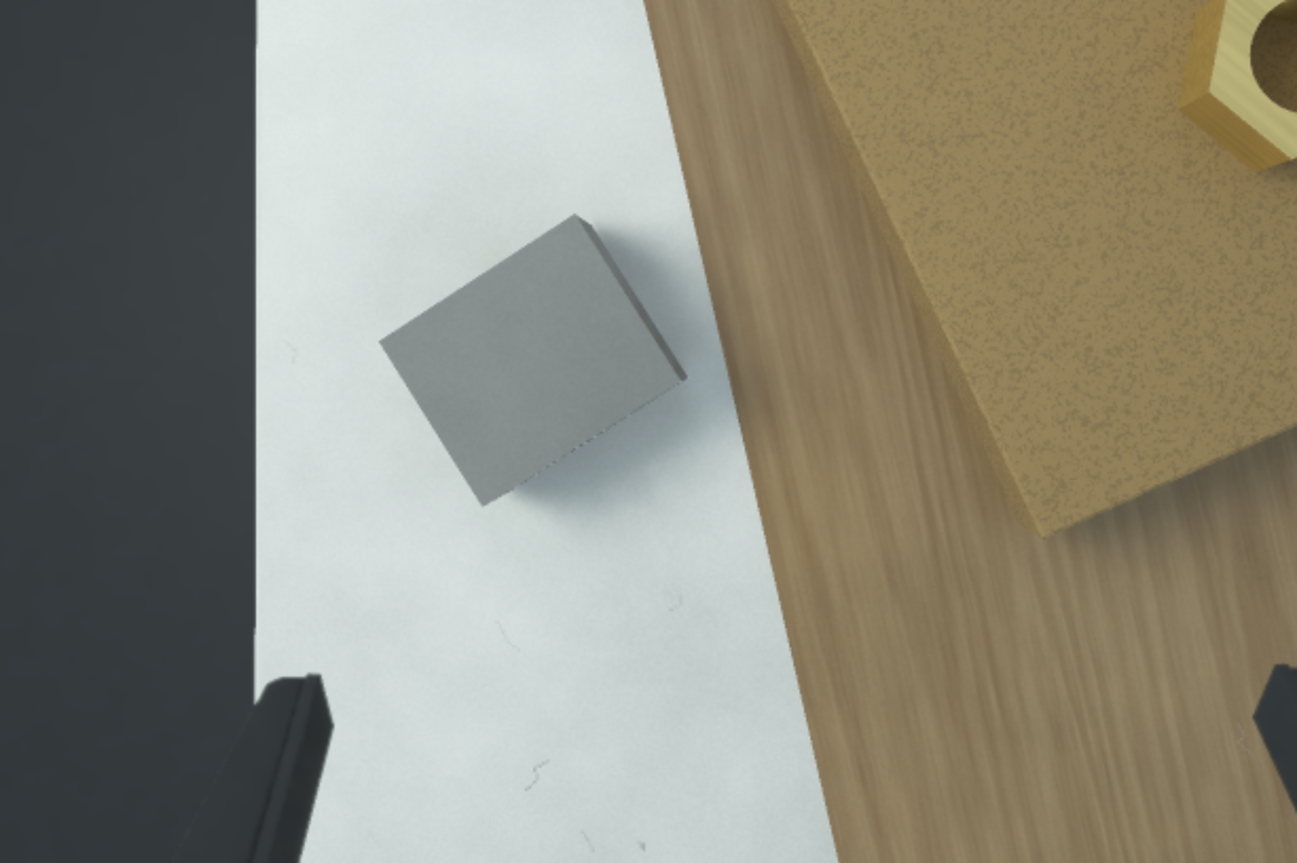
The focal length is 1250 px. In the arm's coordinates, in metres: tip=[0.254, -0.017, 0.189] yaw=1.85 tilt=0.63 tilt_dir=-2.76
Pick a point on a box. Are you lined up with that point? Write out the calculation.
Box: at (1126, 214)
Going straight down, the gripper lands at: (780, 494)
Gap right in the picture ≈ 0.066 m
Gap up in the picture ≈ 0.056 m
Picture right, in the arm's axes = (cos(yaw), sin(yaw)) = (cos(1.85), sin(1.85)) = (-0.276, 0.961)
Picture up, in the arm's axes = (-sin(yaw), cos(yaw)) = (-0.961, -0.276)
Move = gap right * picture right + gap up * picture up = 0.066 * (-0.276, 0.961) + 0.056 * (-0.961, -0.276) = (-0.072, 0.048) m
New position = tip + move = (0.254, -0.017) + (-0.072, 0.048) = (0.182, 0.031) m
Distance to move = sqrt((-0.072)^2 + 0.048^2) = 0.087 m
Lined up (within 0.02 m)? 0.087 >= 0.02, so no
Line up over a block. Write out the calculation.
Block: at (532, 358)
Going straight down, the gripper lands at: (780, 494)
Gap right in the picture ≈ -0.049 m
Gap up in the picture ≈ 0.030 m
Picture right, in the arm's axes = (cos(yaw), sin(yaw)) = (cos(1.85), sin(1.85)) = (-0.276, 0.961)
Picture up, in the arm's axes = (-sin(yaw), cos(yaw)) = (-0.961, -0.276)
Move = gap right * picture right + gap up * picture up = -0.049 * (-0.276, 0.961) + 0.030 * (-0.961, -0.276) = (-0.015, -0.055) m
New position = tip + move = (0.254, -0.017) + (-0.015, -0.055) = (0.239, -0.072) m
Distance to move = sqrt((-0.015)^2 + (-0.055)^2) = 0.057 m
Lined up to begin with (within 0.02 m)? 0.057 >= 0.02, so no
